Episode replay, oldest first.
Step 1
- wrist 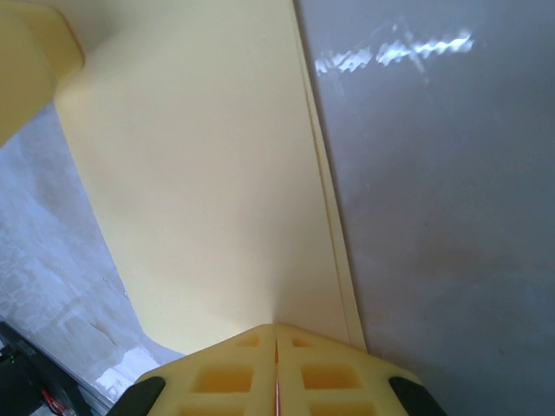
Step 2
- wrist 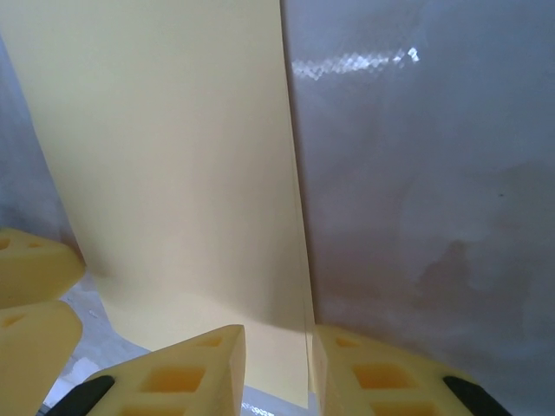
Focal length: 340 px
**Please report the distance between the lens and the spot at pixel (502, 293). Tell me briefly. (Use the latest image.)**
The depth is 6.8 cm.

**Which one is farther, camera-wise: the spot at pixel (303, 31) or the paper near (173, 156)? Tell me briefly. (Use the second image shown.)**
It's the paper near (173, 156).

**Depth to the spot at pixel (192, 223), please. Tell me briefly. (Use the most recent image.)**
Approximately 10.2 cm.

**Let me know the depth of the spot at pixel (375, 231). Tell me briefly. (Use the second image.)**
Estimated at 7.5 cm.

